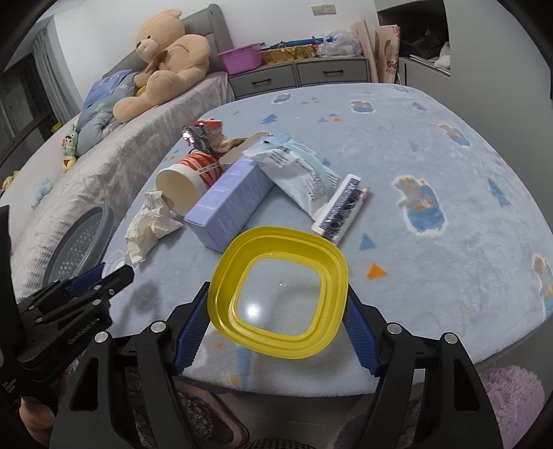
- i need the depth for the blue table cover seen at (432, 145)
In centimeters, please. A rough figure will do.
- 24 cm
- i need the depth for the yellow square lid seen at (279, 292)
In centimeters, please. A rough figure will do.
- 17 cm
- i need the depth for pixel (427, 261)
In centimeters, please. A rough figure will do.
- 15 cm
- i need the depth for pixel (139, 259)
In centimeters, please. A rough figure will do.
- 21 cm
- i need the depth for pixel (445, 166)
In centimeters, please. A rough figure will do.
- 21 cm
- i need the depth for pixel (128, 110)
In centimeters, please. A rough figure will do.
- 86 cm
